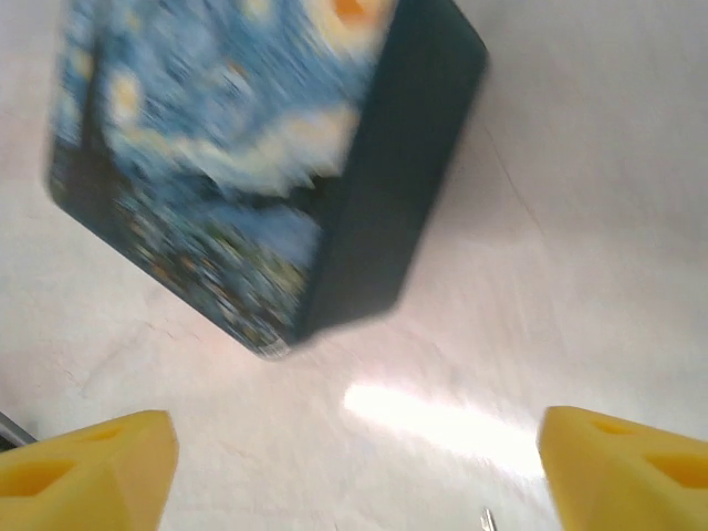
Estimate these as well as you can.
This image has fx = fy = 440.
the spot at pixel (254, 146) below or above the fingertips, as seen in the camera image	above
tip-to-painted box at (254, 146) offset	left: 3.1 cm, up: 4.6 cm, forward: 7.0 cm
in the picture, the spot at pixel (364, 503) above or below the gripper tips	below
